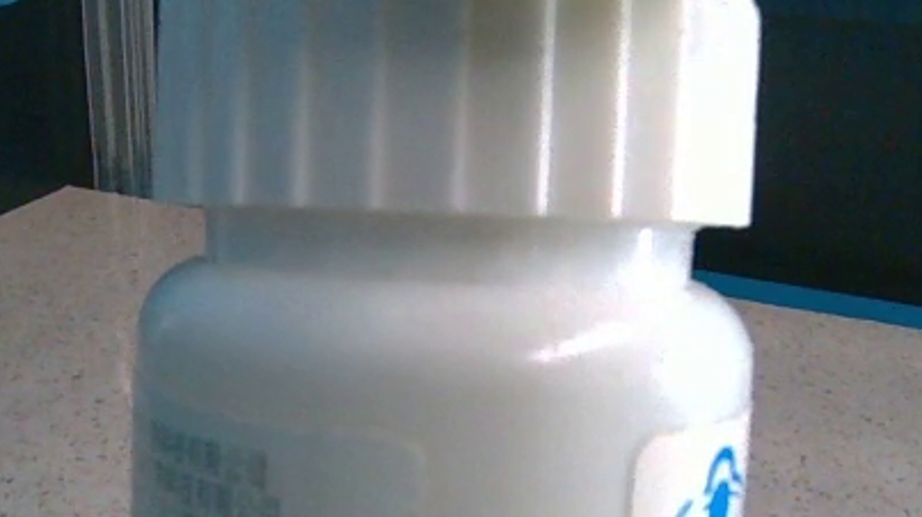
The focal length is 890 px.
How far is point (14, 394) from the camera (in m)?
0.406
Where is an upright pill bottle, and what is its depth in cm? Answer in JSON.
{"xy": [435, 486], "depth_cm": 4.6}
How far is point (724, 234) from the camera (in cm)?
60.8
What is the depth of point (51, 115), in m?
0.654
